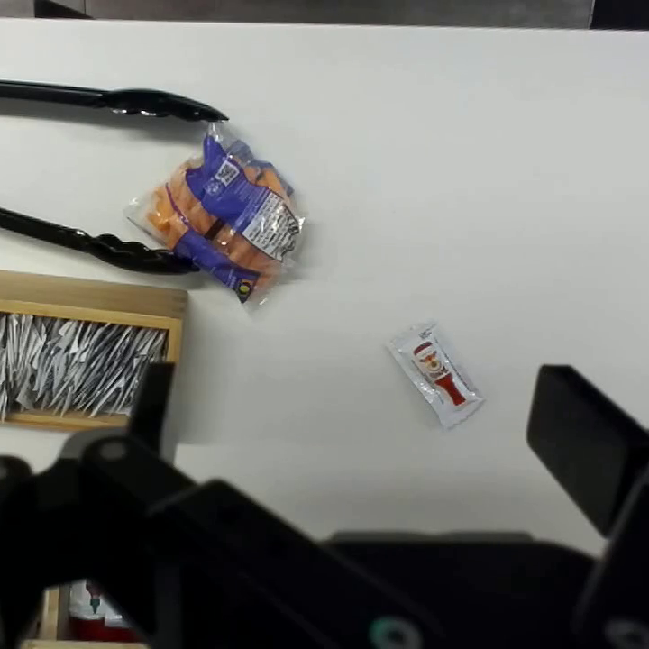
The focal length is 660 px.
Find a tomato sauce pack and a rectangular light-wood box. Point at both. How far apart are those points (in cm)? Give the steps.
Tomato sauce pack: at (436, 375), depth ≈ 50.7 cm
Rectangular light-wood box: at (50, 287), depth ≈ 45.2 cm
Gap across the image ≈ 28.8 cm
Depth gap = 50.7 - 45.2 = 5.5 cm
Total distance = √(gap across the image² + depth gap²) = √(28.8² + 5.5²) = 29.3 cm
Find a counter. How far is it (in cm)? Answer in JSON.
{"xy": [547, 208], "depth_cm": 46.2}
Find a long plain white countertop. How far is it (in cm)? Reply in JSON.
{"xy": [601, 199], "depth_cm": 46.0}
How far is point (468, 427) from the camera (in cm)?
52.7
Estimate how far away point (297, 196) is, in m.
0.458
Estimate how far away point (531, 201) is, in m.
0.460
